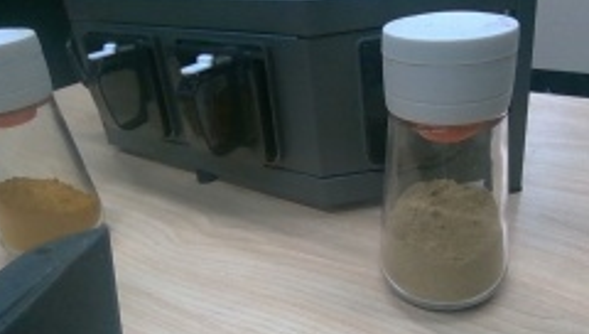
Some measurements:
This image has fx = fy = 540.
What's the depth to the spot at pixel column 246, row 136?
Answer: I'd say 39.6cm.
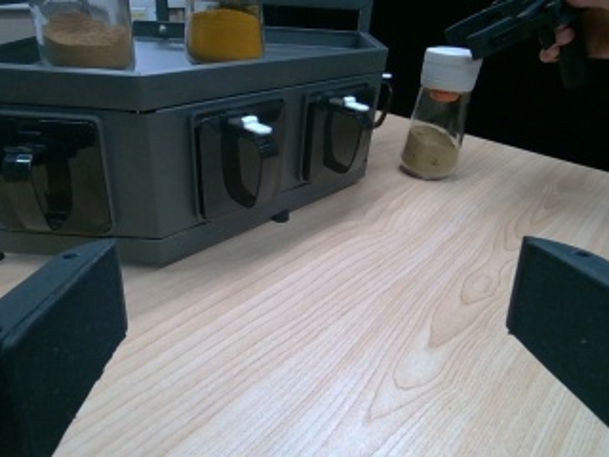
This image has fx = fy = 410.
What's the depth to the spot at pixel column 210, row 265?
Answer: I'd say 35.9cm.
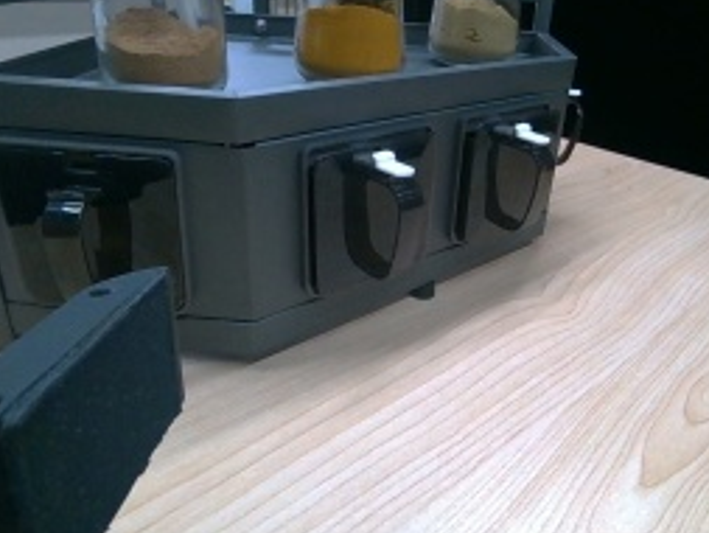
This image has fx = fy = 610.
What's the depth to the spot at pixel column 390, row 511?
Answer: I'd say 27.3cm.
